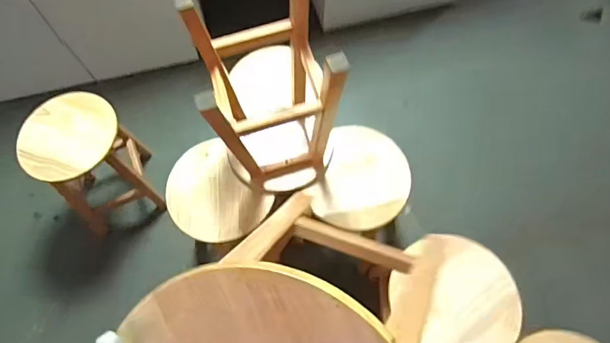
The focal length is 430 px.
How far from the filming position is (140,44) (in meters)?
1.814

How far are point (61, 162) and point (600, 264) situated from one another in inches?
68.97

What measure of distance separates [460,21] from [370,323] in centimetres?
170.4

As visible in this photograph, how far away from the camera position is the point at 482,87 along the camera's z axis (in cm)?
172.0

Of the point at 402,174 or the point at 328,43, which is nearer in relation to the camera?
the point at 402,174

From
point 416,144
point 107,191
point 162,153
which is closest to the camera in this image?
point 107,191

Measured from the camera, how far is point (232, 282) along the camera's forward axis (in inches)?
13.33

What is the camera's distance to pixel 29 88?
5.301 feet

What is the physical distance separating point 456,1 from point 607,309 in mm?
1257

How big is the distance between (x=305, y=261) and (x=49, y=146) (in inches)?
32.80

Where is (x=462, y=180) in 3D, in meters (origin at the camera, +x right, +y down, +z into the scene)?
(0.631, 0.034, 1.784)

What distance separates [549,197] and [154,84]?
1.680 m

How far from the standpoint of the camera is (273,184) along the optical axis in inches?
42.44

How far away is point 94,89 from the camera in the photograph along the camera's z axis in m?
1.761

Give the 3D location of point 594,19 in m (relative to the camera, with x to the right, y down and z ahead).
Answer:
(1.250, -0.664, 1.897)

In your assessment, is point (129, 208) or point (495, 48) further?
point (495, 48)

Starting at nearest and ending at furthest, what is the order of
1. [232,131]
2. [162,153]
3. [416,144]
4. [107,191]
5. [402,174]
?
[232,131] → [402,174] → [107,191] → [416,144] → [162,153]

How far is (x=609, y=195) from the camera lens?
1534 millimetres

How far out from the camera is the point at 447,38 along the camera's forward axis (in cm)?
178.5

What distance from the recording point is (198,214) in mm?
1061

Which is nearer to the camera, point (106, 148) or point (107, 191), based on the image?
point (106, 148)

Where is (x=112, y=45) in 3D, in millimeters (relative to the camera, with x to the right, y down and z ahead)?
(-816, -535, 1752)

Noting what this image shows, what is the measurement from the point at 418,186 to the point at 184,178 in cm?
110.4
